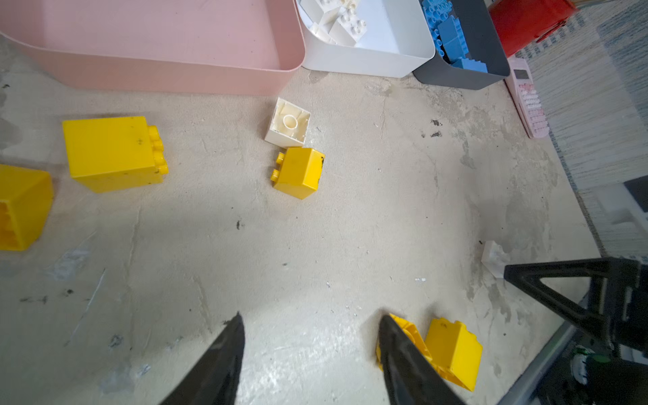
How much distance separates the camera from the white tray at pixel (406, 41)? 30.8cm
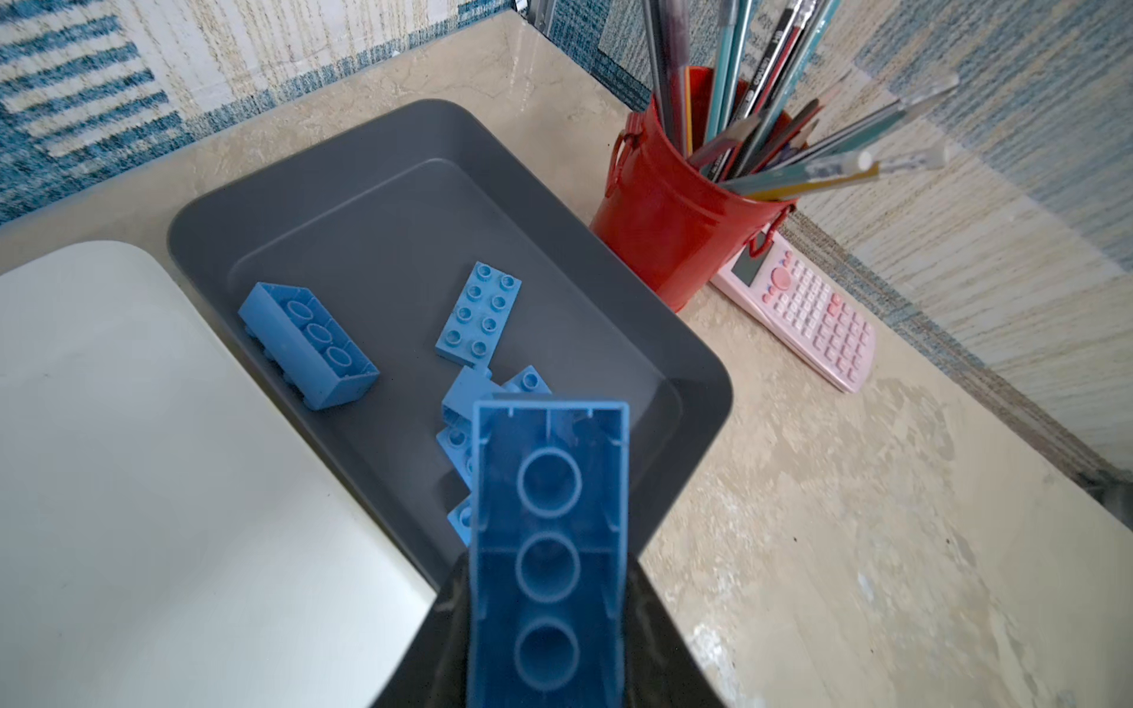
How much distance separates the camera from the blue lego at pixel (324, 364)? 18.5cm
